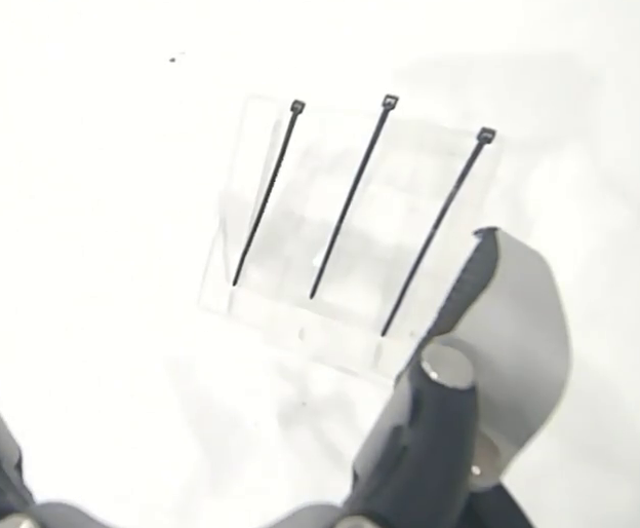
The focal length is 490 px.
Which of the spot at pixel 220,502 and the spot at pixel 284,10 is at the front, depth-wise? The spot at pixel 284,10.
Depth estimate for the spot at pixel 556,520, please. Approx. 8.9 in.
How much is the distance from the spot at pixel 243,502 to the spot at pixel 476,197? Approx. 7.4 in.
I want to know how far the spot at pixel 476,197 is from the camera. Approx. 8.4 in.
